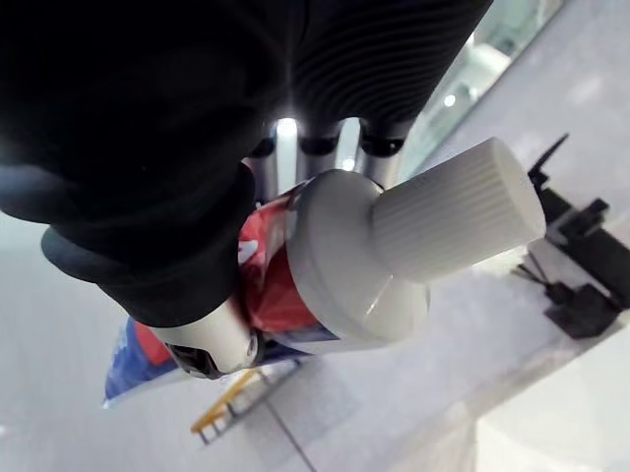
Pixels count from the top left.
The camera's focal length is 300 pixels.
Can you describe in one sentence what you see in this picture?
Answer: A dark robotic gripper is close to a white bottle with a red and blue label, with a pale floor, a yellow ladder-like object and some black equipment blurred in the background.
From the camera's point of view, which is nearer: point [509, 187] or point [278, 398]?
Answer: Point [509, 187]
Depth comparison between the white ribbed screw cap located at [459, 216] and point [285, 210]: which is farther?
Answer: Point [285, 210]
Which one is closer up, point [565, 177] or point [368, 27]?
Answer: Point [368, 27]
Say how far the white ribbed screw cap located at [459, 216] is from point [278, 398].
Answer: 72.1 centimeters
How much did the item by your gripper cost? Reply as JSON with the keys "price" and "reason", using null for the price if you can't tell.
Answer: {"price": null, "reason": "I can't tell what it cost from the photo, as no price is visible."}
